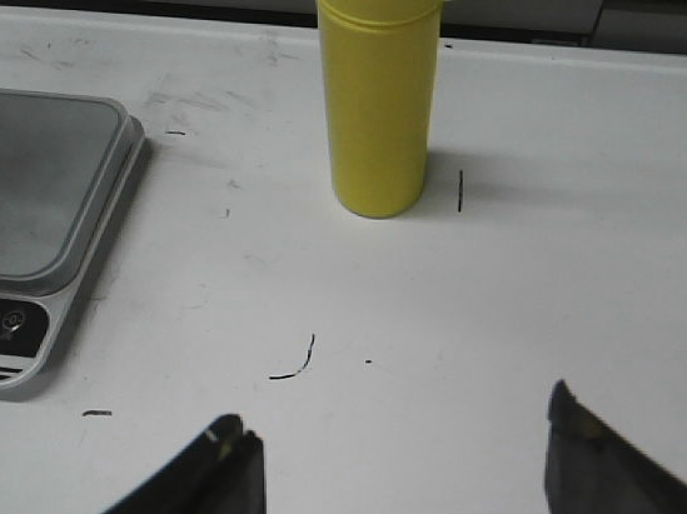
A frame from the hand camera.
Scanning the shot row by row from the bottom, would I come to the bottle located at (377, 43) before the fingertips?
Nope.
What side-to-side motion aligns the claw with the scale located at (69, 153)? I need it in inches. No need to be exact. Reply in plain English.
Measured sideways from the fingers, the position of the scale located at (69, 153) is 8 in left.
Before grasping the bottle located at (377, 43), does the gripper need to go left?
yep
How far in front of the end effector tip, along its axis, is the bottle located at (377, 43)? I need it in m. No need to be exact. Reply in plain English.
The approach depth from the fingertips to the bottle located at (377, 43) is about 0.21 m.
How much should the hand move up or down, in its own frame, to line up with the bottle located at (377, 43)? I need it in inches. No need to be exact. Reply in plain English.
For the arm to point straight at the bottle located at (377, 43), its up/down shift in the gripper frame is 3 in up.
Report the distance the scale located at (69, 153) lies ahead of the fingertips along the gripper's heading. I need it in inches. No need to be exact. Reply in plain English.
Along where the gripper points, the separation between its tips and the scale located at (69, 153) is 11 in.
